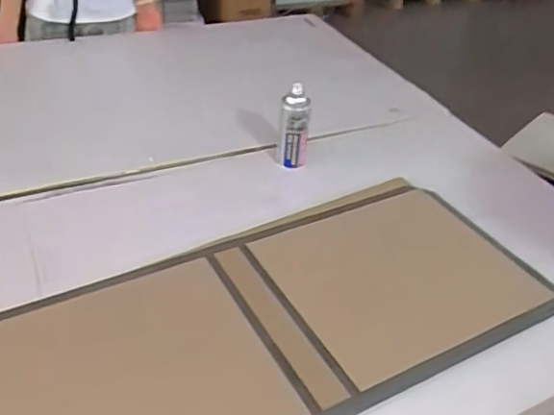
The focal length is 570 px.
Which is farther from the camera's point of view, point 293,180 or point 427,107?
point 427,107

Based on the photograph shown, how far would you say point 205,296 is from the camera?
2.995ft

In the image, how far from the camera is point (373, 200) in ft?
3.849

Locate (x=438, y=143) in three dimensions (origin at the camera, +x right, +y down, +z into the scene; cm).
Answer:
(39.9, -15.8, 141.7)

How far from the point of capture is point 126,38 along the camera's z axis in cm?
186.2

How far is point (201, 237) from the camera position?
49.78 inches

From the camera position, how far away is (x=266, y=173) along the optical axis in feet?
4.099

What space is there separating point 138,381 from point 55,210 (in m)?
0.488

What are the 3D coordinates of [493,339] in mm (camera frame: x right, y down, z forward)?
(347, 212, 915)

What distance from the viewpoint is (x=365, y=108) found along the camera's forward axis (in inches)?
56.13

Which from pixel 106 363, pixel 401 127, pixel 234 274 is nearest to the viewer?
pixel 106 363

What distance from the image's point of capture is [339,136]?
1.389 meters

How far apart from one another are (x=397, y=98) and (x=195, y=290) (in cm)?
82.9

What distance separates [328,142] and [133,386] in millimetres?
748

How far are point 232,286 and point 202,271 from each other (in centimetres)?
5.7

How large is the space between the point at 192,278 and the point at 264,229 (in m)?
0.185

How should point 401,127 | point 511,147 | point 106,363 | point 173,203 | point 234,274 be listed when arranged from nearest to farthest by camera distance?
point 106,363, point 234,274, point 173,203, point 401,127, point 511,147

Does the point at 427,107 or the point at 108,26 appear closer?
the point at 427,107

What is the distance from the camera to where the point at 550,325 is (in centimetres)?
94.8

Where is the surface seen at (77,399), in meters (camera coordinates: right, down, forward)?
(-0.278, 0.268, 0.798)

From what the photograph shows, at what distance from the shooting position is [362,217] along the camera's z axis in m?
1.134

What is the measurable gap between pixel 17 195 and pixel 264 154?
20.28 inches
